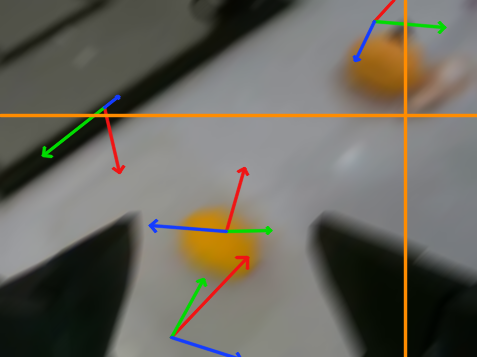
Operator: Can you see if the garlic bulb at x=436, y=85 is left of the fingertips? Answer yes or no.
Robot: No
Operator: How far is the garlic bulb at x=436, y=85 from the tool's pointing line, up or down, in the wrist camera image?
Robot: Up by 4 cm
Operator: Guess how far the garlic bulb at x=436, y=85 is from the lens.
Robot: 32 cm
